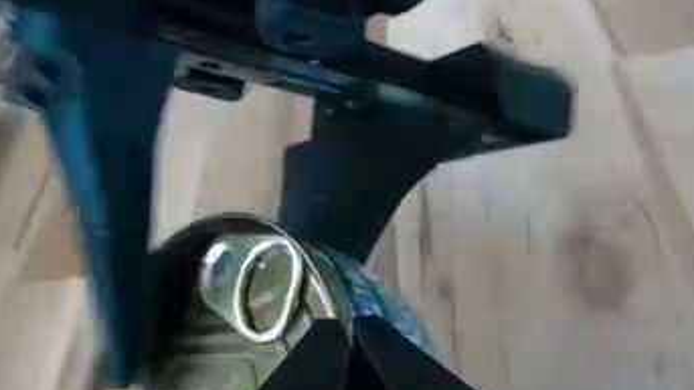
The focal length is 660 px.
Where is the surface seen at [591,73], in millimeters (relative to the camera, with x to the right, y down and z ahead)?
(99, -49, 279)

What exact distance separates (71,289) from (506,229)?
0.178 m

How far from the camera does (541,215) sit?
0.237 meters

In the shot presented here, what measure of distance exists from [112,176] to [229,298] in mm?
35

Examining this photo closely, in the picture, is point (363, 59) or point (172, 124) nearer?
point (363, 59)

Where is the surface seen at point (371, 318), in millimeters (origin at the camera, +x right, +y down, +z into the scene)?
(4, 20, 105)

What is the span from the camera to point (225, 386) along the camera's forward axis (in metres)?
0.134

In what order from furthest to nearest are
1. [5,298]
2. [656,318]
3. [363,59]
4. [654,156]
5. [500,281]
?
[5,298] > [654,156] > [500,281] > [656,318] > [363,59]

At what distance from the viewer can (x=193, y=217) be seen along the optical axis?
280 millimetres

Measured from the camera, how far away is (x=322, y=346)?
3.58 inches

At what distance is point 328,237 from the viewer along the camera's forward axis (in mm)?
169

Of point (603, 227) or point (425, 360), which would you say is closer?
point (425, 360)

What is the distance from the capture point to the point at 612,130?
10.07 inches

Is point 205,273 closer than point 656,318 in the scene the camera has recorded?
Yes

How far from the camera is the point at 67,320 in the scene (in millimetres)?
257

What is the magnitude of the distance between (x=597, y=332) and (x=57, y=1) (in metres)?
0.172

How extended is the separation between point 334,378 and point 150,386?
7.9 centimetres

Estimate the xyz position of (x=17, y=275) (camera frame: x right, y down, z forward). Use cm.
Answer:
(-14.9, 3.6, 28.2)

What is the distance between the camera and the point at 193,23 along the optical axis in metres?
0.141

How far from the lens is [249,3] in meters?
0.149

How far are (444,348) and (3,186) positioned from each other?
0.814 ft

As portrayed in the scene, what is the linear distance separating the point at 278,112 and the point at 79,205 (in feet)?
0.599

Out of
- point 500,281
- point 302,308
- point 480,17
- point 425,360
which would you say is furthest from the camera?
point 480,17
